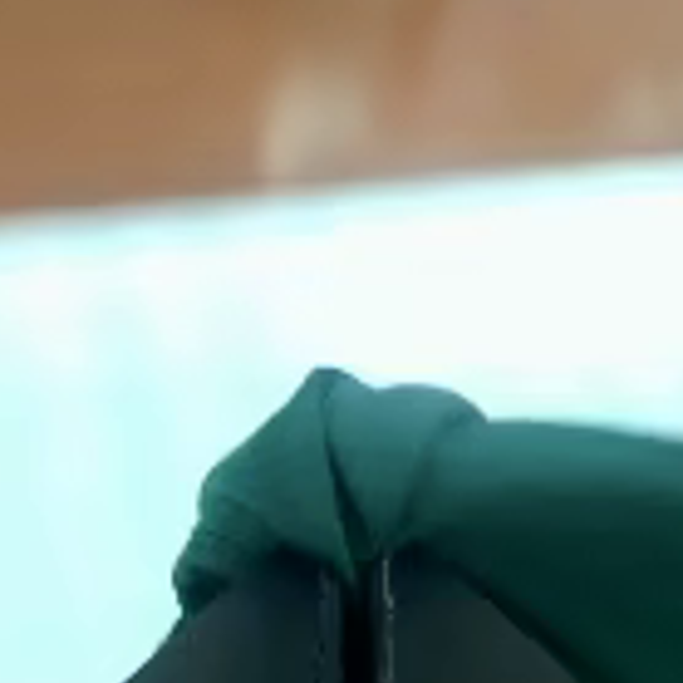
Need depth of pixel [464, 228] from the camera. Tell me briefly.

88.1 cm or so.

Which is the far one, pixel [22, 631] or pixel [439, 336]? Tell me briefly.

The farther one is pixel [439, 336].

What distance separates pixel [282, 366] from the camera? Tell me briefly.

It's 77.5 cm away.

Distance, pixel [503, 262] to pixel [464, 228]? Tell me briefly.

That's roughly 4.2 cm.

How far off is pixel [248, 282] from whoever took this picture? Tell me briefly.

Maybe 81.9 cm.

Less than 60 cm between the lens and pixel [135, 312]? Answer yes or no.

No.

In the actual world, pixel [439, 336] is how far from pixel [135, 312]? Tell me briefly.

Best guess: 20.6 cm.

